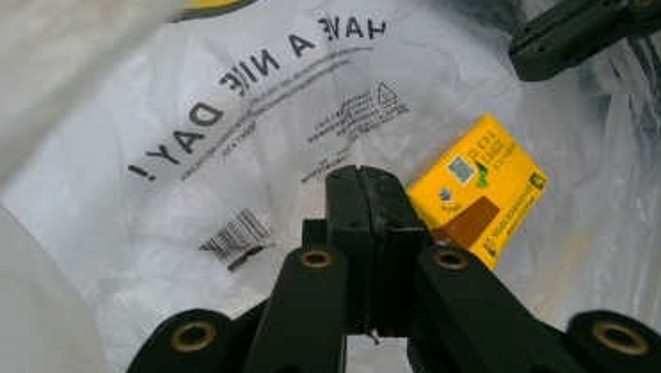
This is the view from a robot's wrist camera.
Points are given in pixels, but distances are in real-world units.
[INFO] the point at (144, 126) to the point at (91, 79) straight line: 4.4 cm
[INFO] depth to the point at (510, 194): 15.0 cm
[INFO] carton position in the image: (477, 189)
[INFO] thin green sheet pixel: Not in view
